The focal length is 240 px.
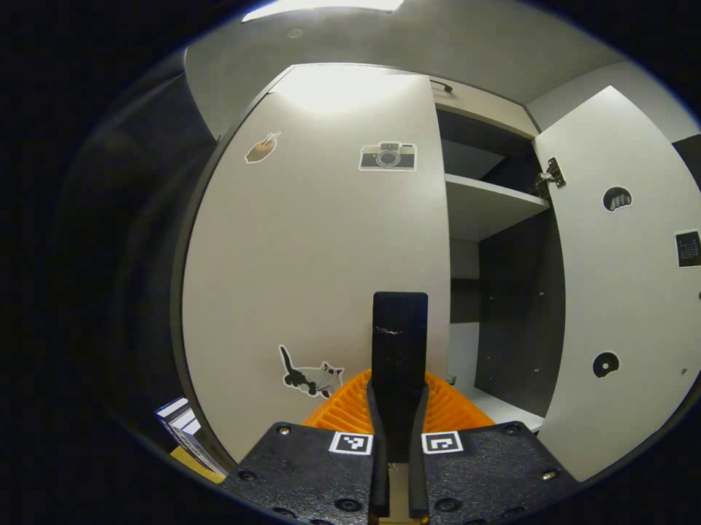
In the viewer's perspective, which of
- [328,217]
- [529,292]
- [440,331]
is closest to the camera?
[440,331]

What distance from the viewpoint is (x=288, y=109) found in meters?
0.244

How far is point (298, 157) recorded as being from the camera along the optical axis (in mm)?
216

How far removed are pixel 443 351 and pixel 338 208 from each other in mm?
156

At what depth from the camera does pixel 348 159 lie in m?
0.206

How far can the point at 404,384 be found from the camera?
11.3 centimetres

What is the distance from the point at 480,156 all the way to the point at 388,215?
369 mm

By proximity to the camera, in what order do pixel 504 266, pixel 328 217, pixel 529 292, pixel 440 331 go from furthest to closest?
pixel 504 266
pixel 529 292
pixel 328 217
pixel 440 331

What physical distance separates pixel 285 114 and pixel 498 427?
14.69 inches

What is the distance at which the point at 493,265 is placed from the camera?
1.493ft

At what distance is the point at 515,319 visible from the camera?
1.177 feet

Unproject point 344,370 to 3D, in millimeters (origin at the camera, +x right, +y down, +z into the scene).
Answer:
(-8, 94, 165)

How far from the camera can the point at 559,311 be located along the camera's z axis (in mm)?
236

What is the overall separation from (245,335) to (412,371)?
0.472 feet

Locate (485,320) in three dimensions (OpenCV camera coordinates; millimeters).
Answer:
(319, 161, 475)

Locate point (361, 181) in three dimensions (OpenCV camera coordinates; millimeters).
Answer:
(8, -82, 197)

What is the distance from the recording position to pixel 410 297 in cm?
12.6

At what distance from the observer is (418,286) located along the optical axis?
0.551ft

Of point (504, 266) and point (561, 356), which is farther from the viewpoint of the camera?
point (504, 266)

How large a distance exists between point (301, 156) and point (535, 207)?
14.02 inches

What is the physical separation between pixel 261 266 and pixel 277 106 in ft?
0.848

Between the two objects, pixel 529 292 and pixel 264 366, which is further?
pixel 529 292

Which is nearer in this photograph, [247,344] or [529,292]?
[247,344]
